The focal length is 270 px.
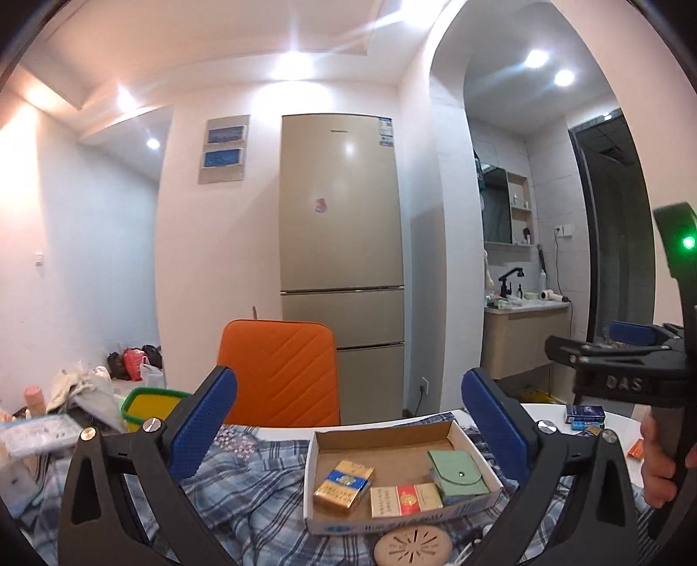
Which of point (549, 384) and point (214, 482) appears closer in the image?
point (214, 482)

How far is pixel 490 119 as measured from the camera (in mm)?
1690

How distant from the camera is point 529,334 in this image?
1.35 metres

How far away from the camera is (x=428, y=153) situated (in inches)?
52.18

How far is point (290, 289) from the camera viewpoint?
42.55 inches

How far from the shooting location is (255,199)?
5.007 feet

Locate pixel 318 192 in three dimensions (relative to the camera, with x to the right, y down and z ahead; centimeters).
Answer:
(-12.1, -41.4, 107.3)

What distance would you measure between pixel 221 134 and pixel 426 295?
5.619 feet

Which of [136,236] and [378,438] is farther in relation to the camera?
[136,236]

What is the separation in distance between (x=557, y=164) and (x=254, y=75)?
243.6 cm

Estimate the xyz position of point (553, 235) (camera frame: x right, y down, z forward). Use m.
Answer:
(1.680, -0.452, 1.673)

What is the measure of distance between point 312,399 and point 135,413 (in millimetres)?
425

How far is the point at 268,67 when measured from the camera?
1321 mm

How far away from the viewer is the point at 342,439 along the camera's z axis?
0.39 m

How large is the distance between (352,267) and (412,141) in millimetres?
1034

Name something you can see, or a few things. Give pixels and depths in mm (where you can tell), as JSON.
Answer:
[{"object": "red-white pack", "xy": [404, 501], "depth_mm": 249}, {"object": "blue plaid shirt", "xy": [244, 492], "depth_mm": 260}, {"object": "green snap pouch", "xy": [457, 472], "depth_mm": 278}, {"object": "gold-blue cigarette pack", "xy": [344, 483], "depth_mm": 293}, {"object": "shallow cardboard box", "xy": [313, 483]}, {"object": "round tan disc", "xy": [412, 544]}]

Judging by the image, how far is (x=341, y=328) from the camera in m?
1.12

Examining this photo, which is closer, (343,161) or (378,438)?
(378,438)
